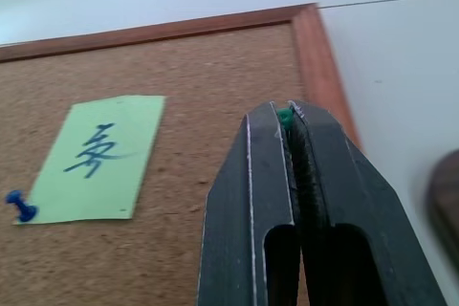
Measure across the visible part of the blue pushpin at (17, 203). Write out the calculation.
True span ~ 1.4 cm
Endpoints: (8, 194), (32, 218)
Span in the image = sqrt((32 - 8)**2 + (218 - 194)**2) = 34 px
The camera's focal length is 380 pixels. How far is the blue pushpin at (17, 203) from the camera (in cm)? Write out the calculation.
Distance = focal length * true span / span in the image = 380 * 1.4 / 34 = 15.6 cm
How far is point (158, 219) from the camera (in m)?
0.144
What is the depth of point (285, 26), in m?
0.237
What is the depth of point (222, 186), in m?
0.067
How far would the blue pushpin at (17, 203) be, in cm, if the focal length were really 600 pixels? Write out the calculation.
Distance = focal length * true span / span in the image = 600 * 1.4 / 34 = 24.7 cm
